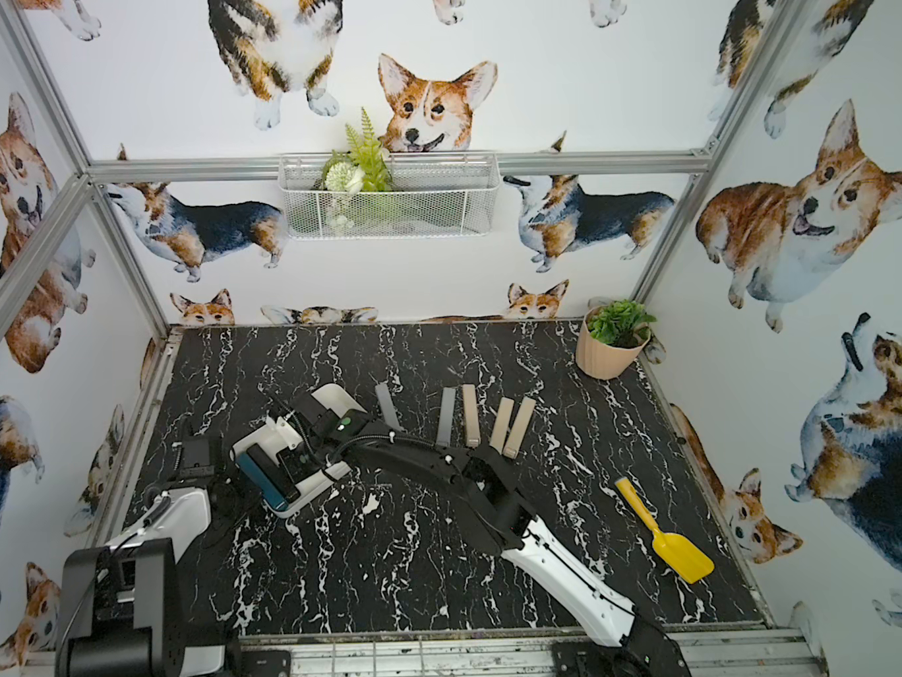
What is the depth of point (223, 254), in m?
1.11
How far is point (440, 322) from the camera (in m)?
1.25
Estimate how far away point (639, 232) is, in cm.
109.6
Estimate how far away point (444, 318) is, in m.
1.28
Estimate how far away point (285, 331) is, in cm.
123.6
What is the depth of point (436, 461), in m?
0.67
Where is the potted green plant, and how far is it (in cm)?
(613, 335), 103.2 cm
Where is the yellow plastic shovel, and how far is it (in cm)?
(672, 546), 88.1 cm
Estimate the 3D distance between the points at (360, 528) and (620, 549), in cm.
47.0
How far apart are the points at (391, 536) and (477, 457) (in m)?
0.33
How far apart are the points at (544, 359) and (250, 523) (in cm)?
75.0
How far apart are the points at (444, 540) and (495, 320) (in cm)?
61.4
